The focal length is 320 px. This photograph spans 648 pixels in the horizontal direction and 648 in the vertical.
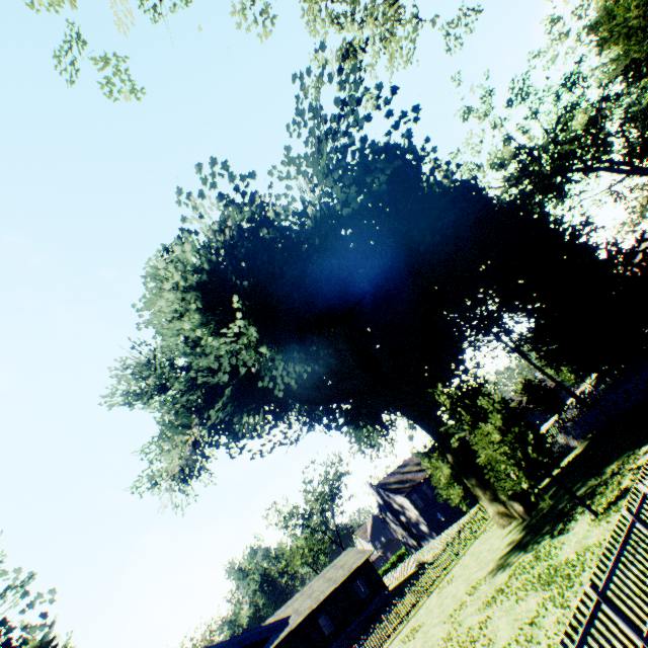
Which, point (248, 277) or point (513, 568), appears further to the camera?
point (248, 277)

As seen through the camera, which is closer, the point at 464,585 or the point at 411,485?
the point at 464,585

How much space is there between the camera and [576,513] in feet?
50.0

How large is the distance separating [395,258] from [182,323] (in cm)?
1413

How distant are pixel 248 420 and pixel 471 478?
16683mm

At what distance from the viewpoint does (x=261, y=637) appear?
7.20 m

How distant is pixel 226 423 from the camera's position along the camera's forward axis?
1135 inches

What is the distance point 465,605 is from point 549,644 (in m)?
9.18

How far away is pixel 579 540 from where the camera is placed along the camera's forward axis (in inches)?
475

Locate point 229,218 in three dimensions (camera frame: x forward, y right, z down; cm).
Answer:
(2386, -697, -779)

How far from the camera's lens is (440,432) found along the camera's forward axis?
25297 mm

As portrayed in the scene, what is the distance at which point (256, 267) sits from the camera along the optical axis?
70.2 ft

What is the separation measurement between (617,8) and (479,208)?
41.8ft

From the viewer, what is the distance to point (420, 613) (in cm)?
2136

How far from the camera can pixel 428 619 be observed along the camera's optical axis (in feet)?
61.8

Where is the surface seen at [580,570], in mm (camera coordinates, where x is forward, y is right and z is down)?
(10320, 8176, 7853)

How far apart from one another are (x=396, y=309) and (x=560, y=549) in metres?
14.3

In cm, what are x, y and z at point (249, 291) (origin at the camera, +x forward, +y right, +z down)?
(1700, -390, -173)

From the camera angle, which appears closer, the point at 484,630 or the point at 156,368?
the point at 484,630

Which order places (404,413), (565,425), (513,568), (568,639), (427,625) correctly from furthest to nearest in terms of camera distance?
1. (565,425)
2. (404,413)
3. (427,625)
4. (513,568)
5. (568,639)

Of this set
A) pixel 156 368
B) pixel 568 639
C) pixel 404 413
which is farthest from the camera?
pixel 156 368

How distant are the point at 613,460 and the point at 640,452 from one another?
7.11 ft

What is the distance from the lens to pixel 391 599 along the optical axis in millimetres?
35500
